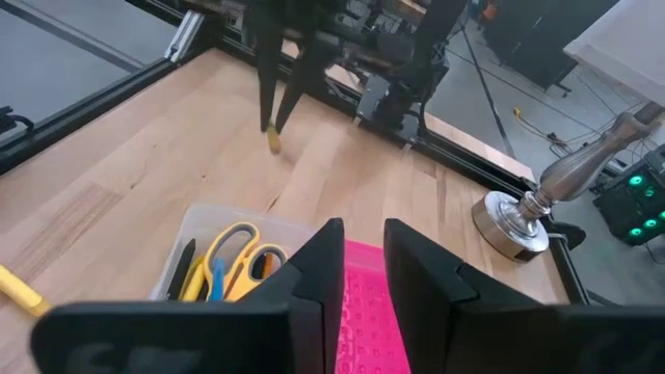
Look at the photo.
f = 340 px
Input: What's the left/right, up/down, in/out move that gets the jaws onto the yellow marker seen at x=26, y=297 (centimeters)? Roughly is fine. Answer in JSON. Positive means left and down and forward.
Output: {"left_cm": 23, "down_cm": 10, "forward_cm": 10}
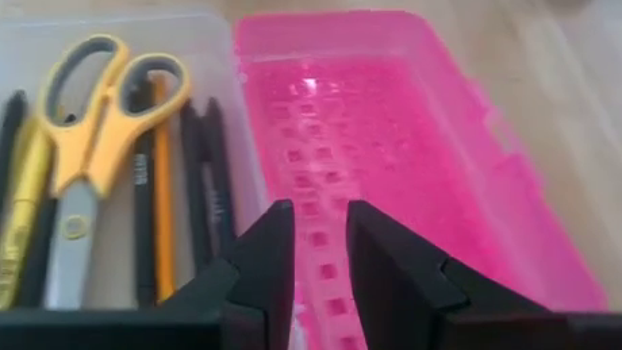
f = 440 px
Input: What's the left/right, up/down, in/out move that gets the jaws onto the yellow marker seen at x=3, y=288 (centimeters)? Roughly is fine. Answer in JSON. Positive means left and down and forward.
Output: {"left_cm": 12, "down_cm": 6, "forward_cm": 5}
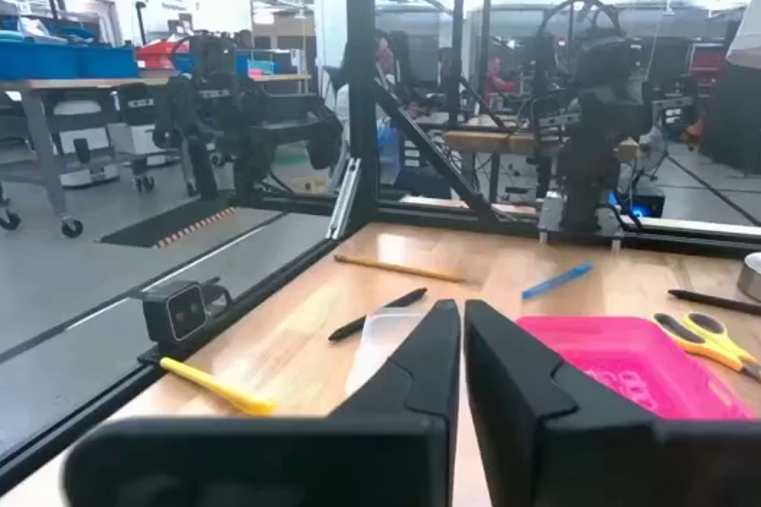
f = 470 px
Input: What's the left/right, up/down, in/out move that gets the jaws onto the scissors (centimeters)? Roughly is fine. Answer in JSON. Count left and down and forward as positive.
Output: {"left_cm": -27, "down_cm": 18, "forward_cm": 31}
